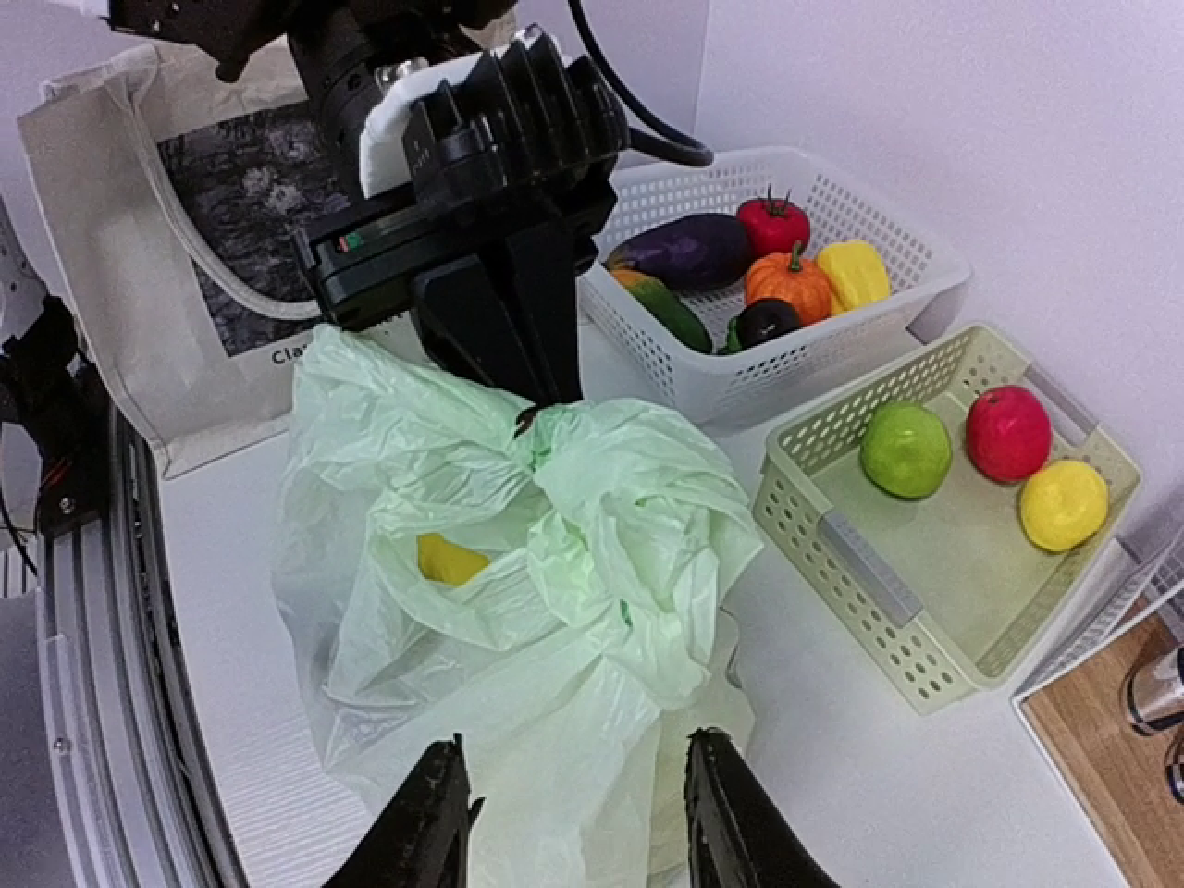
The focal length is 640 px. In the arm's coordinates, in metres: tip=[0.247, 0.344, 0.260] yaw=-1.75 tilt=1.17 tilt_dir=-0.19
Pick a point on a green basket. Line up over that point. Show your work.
Green basket: pixel (868, 574)
Where the gripper would land: (561, 861)
Error right in the picture ≈ 0.172 m
Error up in the picture ≈ 0.136 m
Picture right, in the arm's axes = (cos(yaw), sin(yaw)) = (cos(-1.75), sin(-1.75)) = (-0.178, -0.984)
Picture up, in the arm's axes = (-sin(yaw), cos(yaw)) = (0.984, -0.178)
Move = error right × picture right + error up × picture up = 0.172 × (-0.178, -0.984) + 0.136 × (0.984, -0.178) = (0.103, -0.193) m
New position = tip + move = (0.247, 0.344) + (0.103, -0.193) = (0.350, 0.151) m
Length of the move = √(0.103² + (-0.193)²) = 0.219 m
Lined up to begin with (within 0.02 m)? 0.219 ≥ 0.02, so no
